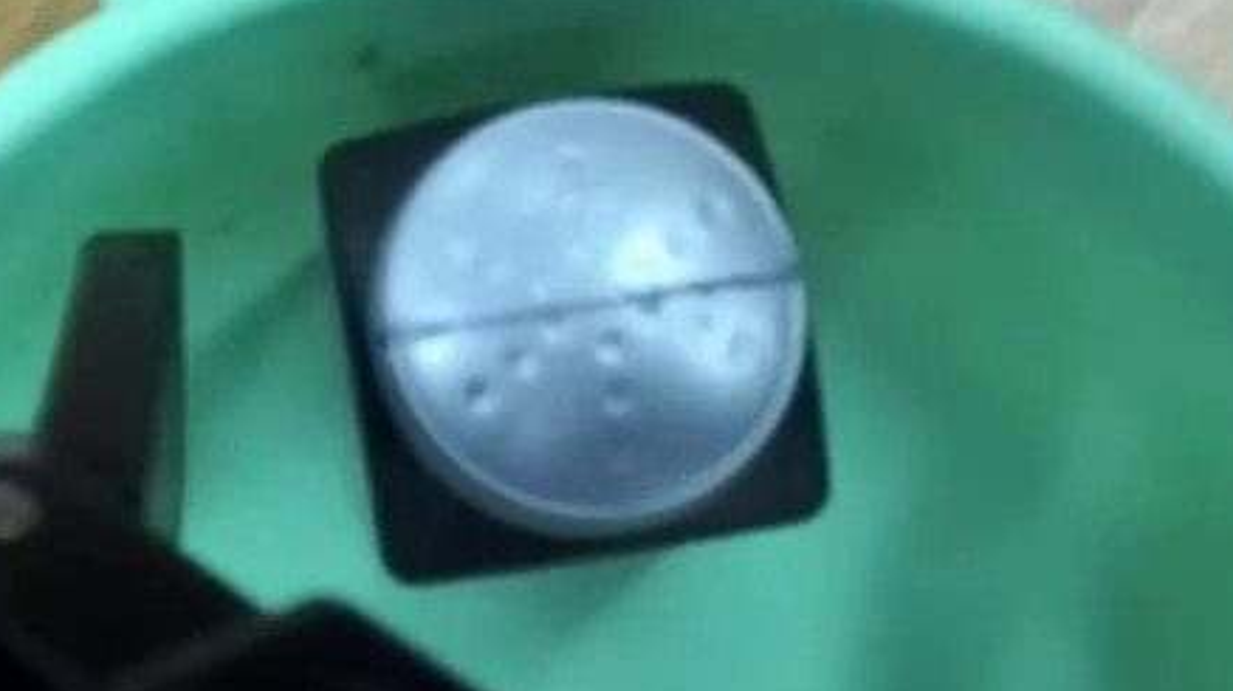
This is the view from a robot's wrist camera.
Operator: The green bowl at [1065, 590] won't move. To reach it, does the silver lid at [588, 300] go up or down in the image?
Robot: down
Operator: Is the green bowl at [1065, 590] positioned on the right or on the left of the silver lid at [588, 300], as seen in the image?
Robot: right
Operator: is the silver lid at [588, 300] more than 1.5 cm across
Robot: yes
